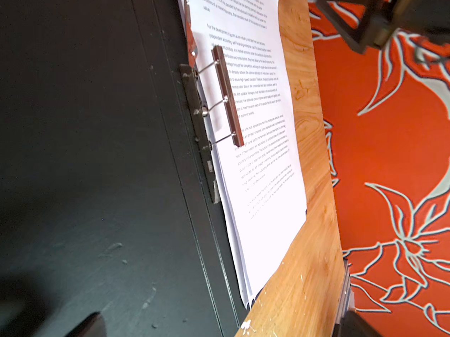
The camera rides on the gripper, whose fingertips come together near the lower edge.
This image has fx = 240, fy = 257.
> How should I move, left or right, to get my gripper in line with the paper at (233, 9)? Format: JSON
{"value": "right"}
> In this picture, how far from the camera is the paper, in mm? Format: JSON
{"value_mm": 234}
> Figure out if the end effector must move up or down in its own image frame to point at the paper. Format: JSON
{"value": "up"}
